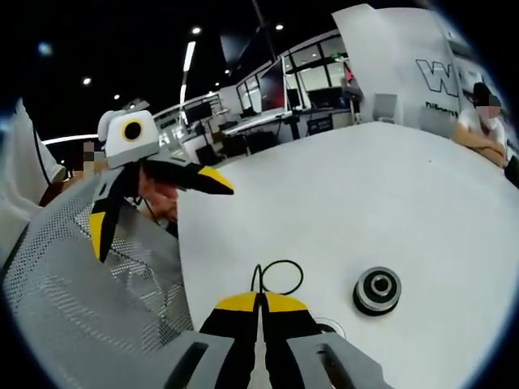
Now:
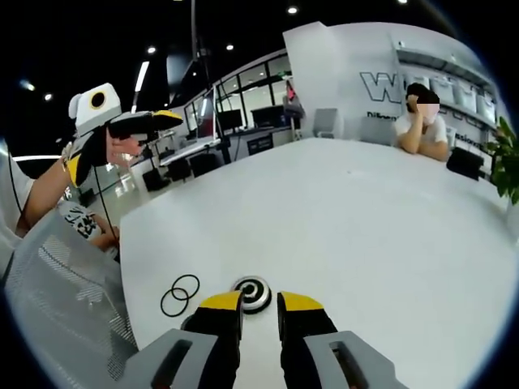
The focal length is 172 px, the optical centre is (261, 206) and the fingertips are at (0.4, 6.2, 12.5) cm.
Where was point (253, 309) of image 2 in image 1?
[383, 309]
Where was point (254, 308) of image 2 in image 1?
[385, 308]
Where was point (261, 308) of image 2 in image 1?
[391, 308]
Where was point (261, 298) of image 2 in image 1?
[394, 297]
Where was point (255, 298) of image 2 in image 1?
[387, 296]
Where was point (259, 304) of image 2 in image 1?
[390, 304]
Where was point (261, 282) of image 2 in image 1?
[393, 276]
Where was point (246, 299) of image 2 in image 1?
[375, 297]
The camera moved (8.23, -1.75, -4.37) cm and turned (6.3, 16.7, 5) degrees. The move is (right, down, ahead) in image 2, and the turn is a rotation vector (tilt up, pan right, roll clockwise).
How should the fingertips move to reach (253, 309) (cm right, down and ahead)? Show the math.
In image 1: (383, 309)
Lens distortion: too large to triangulate
Depth ~ 14.8 cm
Right of the camera ~ -0.8 cm
Down from the camera ~ 10.1 cm
From the fingertips = (right, down, depth) - fingertips = (-0.8, 10.1, 14.8) - (0.4, 6.2, 12.5) = (-1.2, 3.9, 2.3) cm
Between the fingers? no
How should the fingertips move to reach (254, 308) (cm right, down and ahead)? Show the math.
In image 1: (385, 308)
Lens distortion: too large to triangulate
Depth ~ 14.8 cm
Right of the camera ~ -0.7 cm
Down from the camera ~ 10.0 cm
From the fingertips = (right, down, depth) - fingertips = (-0.7, 10.0, 14.8) - (0.4, 6.2, 12.5) = (-1.1, 3.8, 2.3) cm
Between the fingers? no
